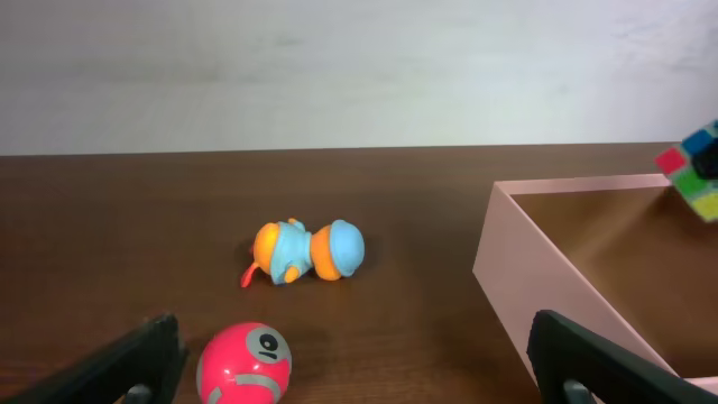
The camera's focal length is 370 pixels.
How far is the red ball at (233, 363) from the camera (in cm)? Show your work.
Real size ≈ 5.6 cm
Edge pixels: (198, 363), (291, 363)
Size in pixels = 291 - 198 = 93 px
Distance = focal length × real size / size in pixels = 370 × 5.6 / 93 = 22.3 cm
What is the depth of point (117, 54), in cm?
52.3
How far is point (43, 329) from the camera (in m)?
0.297
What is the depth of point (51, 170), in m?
0.540
